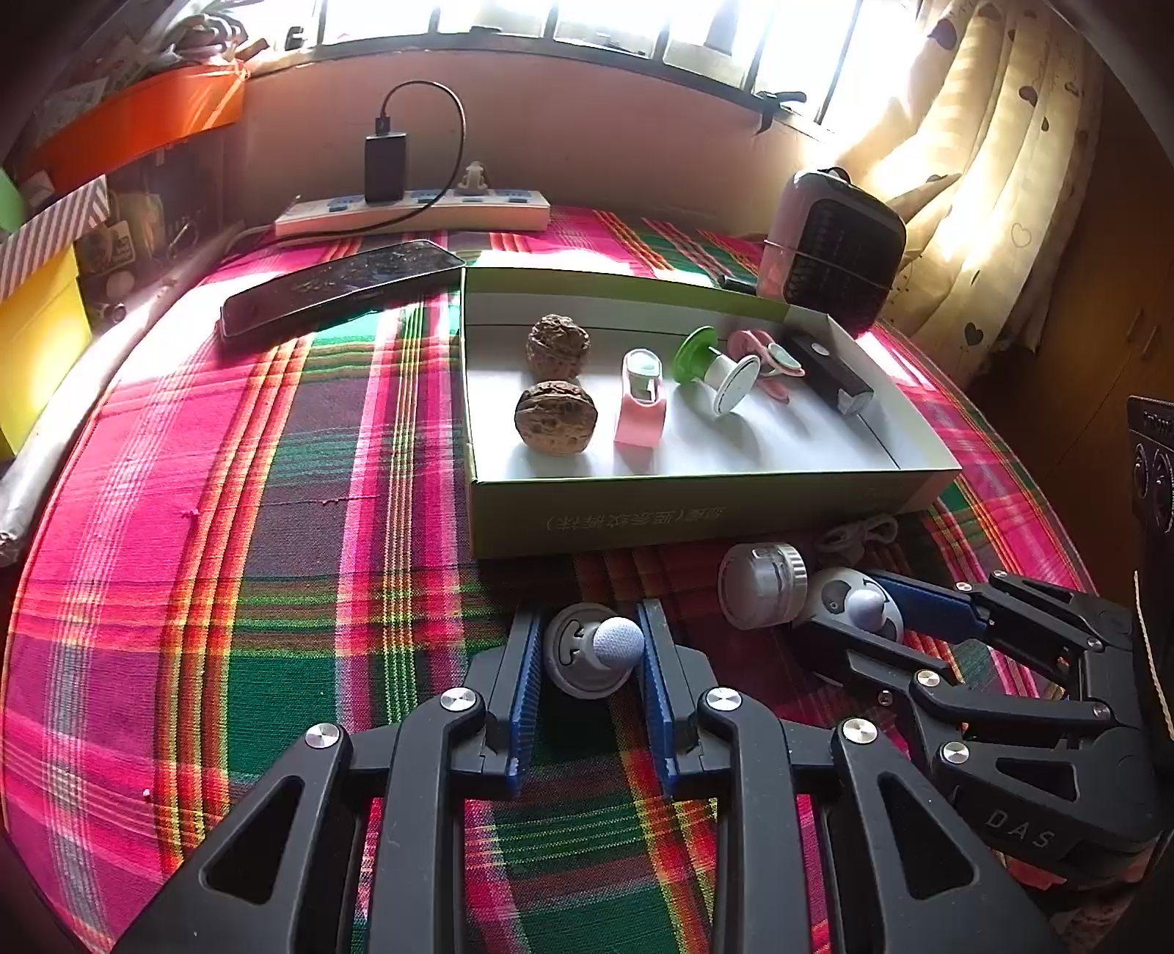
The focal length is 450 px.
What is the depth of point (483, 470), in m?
0.159
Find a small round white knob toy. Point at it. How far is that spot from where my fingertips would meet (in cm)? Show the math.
Where the fingertips would meet: pixel (586, 616), depth ≈ 13.1 cm
Small round white knob toy: pixel (593, 647), depth ≈ 10.0 cm
Forward = object depth − fingertip depth = 10.0 − 13.1 = -3.1 cm
Right of the fingertips ≈ 0.2 cm
Down from the fingertips ≈ -0.1 cm
Total distance = √(forward² + right² + down²) = √((-3.1)² + 0.2² + (-0.1)²) = 3.1 cm
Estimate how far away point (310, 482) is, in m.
0.144
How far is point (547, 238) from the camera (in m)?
0.352
